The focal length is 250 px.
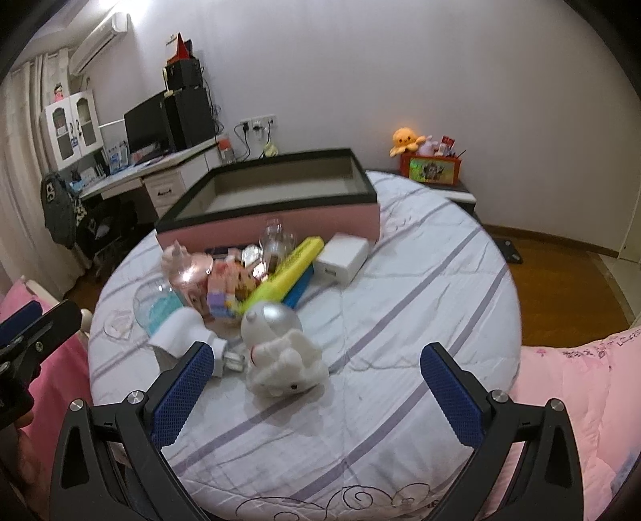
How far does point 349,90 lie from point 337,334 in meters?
1.426

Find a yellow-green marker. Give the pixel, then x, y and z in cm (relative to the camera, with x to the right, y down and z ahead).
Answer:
(287, 273), at (-2.5, -0.1, 21.4)

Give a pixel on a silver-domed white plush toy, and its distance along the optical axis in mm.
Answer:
[281, 357], 136 mm

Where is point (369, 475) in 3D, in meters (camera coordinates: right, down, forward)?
(0.032, 0.118, 0.107)

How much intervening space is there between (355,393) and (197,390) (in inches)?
4.10

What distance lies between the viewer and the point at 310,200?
254 mm

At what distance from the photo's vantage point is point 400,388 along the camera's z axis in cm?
14.8

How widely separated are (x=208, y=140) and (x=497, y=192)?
188.0cm

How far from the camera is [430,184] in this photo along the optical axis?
1153 mm

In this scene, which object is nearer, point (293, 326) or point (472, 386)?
point (472, 386)

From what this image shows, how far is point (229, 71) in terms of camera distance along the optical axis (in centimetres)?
108.2

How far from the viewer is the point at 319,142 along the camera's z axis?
1347mm

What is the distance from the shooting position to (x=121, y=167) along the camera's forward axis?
1566 millimetres

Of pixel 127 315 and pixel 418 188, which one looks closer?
pixel 127 315

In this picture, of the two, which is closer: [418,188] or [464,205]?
[418,188]

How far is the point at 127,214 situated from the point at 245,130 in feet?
3.783

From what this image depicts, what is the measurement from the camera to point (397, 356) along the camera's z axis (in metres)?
0.168

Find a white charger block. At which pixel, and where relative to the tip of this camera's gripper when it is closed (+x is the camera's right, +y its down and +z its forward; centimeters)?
(347,257), offset (2.9, -5.3, 10.4)

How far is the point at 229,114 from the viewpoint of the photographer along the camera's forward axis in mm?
1284

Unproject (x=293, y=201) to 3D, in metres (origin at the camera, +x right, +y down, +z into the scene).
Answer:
(-0.024, -0.078, 0.254)

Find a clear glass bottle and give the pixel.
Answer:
(275, 237)
